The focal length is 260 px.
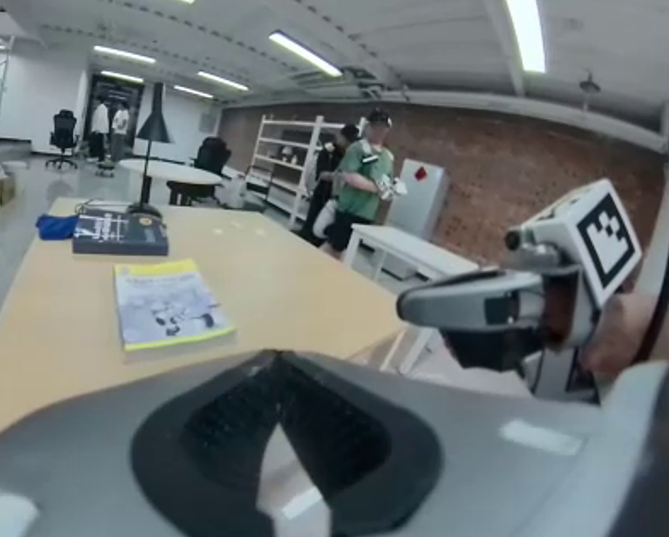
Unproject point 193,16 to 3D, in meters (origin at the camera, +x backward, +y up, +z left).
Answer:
(-2.147, 3.507, 1.791)

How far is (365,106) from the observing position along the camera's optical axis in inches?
160.11

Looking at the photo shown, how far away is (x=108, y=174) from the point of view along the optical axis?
11.677 ft

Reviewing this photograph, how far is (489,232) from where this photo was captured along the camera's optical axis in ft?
10.41

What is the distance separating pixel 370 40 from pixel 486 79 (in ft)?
5.30

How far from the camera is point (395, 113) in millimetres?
3755

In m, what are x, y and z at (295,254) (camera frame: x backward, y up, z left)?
(-0.938, 0.049, 0.142)

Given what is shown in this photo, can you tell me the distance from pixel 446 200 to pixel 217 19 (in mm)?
4143

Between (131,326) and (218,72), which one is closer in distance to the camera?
(131,326)

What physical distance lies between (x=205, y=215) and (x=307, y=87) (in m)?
4.41

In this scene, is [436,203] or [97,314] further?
[436,203]

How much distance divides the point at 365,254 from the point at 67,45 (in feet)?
24.74

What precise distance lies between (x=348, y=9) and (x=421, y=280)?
138.07 inches

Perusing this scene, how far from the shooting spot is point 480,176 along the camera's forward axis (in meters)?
3.14

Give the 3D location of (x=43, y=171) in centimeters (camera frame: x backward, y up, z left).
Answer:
(-255.3, 158.8, 521.9)

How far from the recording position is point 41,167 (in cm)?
262.5

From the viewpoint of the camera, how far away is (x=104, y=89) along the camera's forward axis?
11.343 ft

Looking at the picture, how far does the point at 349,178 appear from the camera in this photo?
1.94 meters

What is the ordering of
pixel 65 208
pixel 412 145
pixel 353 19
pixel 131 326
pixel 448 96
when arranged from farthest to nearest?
pixel 412 145 → pixel 448 96 → pixel 353 19 → pixel 65 208 → pixel 131 326

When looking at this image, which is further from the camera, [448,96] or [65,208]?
[448,96]

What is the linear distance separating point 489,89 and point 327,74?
8.417 feet

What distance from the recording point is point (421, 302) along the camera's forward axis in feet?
0.61

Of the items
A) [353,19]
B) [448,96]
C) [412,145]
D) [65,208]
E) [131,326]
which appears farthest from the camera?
[412,145]
